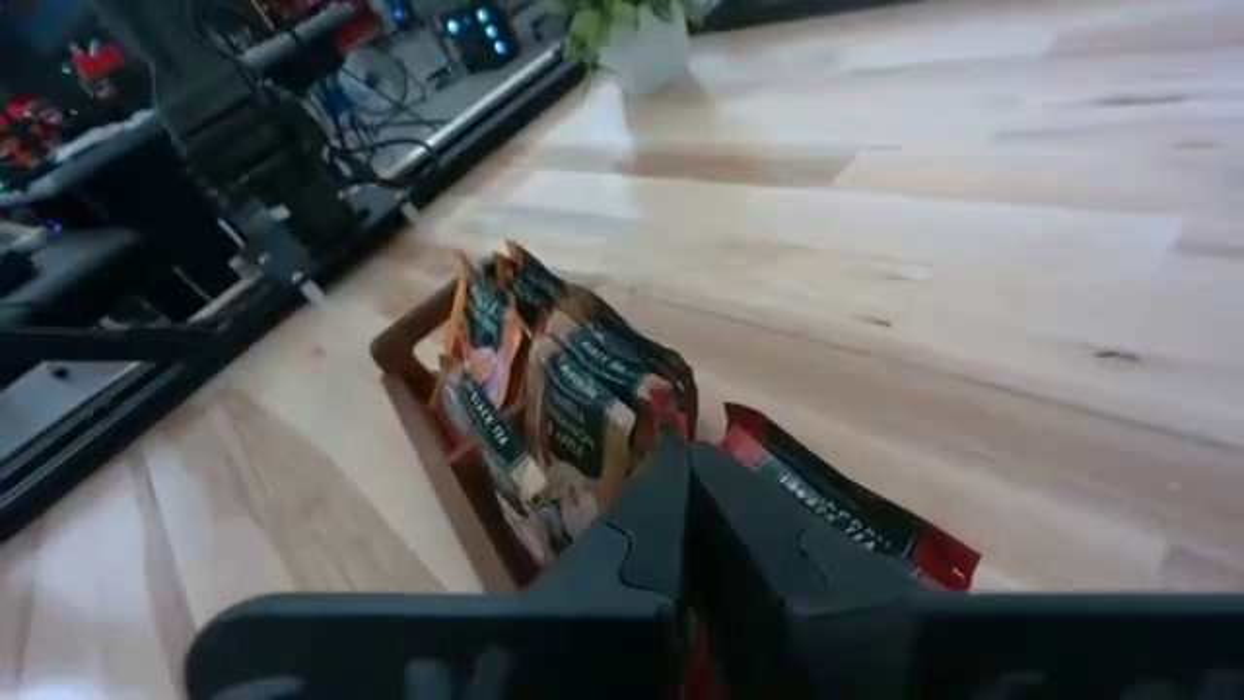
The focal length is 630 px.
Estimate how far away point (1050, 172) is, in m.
0.269
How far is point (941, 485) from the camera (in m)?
0.192
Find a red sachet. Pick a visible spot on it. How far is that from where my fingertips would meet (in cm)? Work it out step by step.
Where the fingertips would meet: at (685, 462), depth ≈ 10.9 cm
Red sachet: at (869, 518), depth ≈ 12.7 cm
Forward = object depth − fingertip depth = 12.7 − 10.9 = 1.8 cm
Right of the fingertips ≈ 3.9 cm
Down from the fingertips ≈ 1.4 cm
Distance = √(forward² + right² + down²) = √(1.8² + 3.9² + 1.4²) = 4.5 cm
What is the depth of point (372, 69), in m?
4.352
